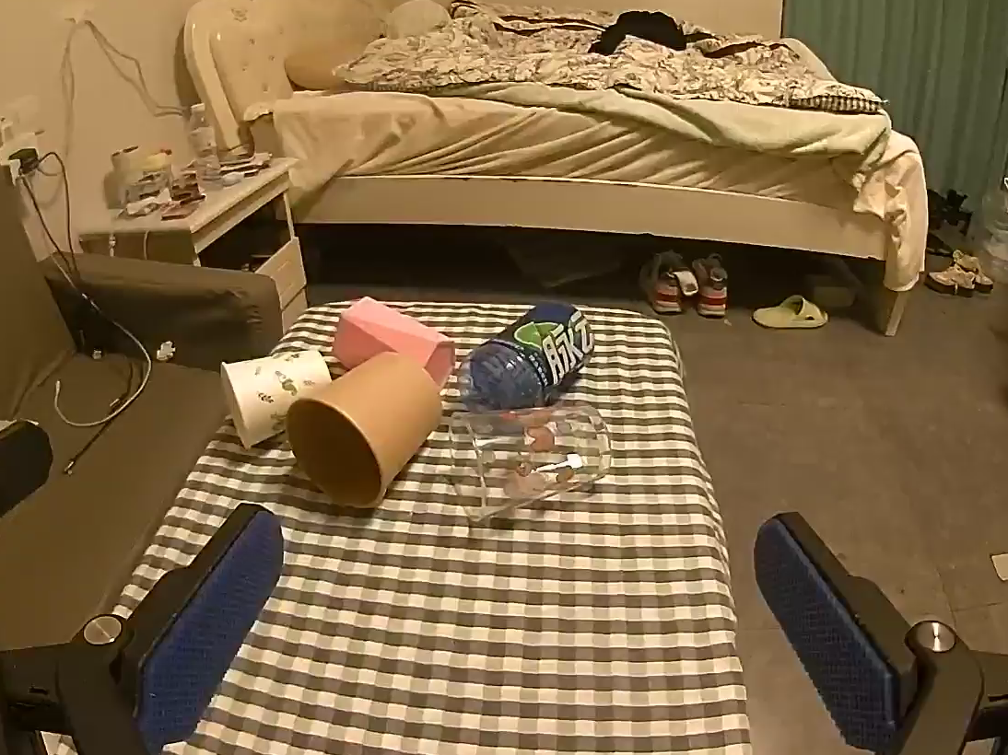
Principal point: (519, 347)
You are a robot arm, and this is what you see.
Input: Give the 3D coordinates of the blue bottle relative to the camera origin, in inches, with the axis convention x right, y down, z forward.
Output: (0.3, 0.4, 16.8)
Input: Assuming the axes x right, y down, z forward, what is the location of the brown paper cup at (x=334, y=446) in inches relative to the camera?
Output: (-5.2, 2.8, 15.3)
